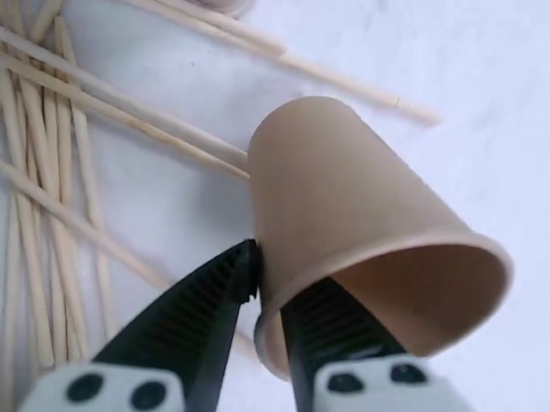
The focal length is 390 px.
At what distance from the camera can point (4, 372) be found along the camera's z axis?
0.187 meters

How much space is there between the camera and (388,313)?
15.6 cm

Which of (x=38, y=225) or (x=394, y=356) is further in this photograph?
(x=38, y=225)

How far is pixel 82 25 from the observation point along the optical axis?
18.5cm

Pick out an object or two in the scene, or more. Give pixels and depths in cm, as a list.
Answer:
- paper cup (361, 196): 10.8 cm

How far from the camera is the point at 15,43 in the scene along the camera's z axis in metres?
0.180

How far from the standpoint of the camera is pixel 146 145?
190 mm

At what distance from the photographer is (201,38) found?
0.191 metres

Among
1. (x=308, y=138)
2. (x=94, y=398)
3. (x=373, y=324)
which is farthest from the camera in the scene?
(x=308, y=138)

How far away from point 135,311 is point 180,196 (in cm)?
6.1

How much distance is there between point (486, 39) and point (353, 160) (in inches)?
5.50

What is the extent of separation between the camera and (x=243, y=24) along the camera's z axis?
0.191 metres

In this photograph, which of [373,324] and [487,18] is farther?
[487,18]

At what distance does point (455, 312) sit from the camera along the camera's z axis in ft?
0.463

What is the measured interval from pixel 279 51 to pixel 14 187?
143 millimetres

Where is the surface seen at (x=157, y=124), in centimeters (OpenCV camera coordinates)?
(-6.1, -4.0, 19.0)

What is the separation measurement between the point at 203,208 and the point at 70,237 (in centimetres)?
6.5

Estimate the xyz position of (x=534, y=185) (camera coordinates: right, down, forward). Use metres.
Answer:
(0.136, -0.011, 0.211)
